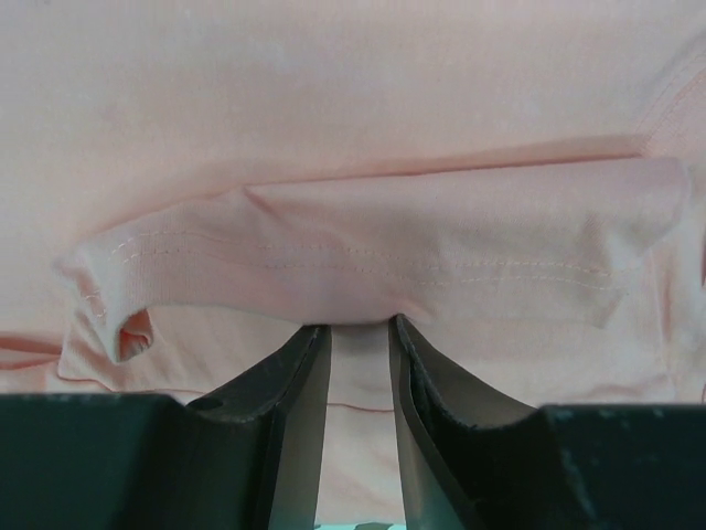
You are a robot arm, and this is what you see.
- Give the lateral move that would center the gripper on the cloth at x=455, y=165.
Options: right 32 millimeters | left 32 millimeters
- right 32 millimeters
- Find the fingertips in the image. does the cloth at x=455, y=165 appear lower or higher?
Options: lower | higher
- higher
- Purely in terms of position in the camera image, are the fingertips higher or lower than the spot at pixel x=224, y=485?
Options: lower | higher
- higher
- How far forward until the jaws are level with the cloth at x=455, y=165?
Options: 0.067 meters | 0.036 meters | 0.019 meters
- 0.036 meters
